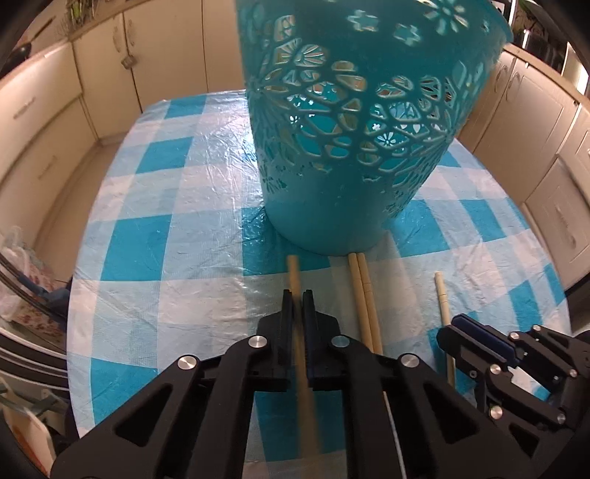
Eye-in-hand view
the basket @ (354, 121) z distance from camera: 6.6 centimeters.
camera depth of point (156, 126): 22.6 centimeters.
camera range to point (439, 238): 16.4 centimeters.
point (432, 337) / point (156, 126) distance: 35.5 centimeters.
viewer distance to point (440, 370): 10.5 centimeters.
